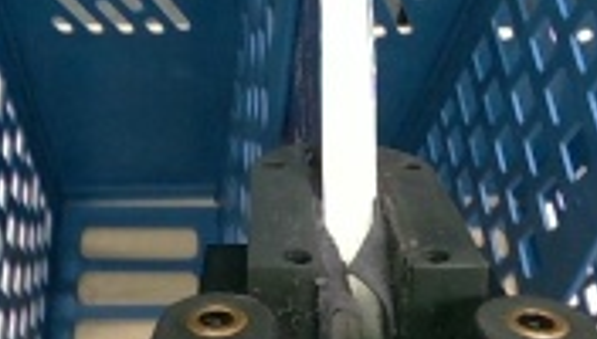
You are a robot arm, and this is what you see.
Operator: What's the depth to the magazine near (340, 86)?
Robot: 99 mm
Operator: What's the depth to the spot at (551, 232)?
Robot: 208 mm
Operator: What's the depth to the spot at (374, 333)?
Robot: 88 mm
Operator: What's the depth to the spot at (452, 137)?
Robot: 282 mm
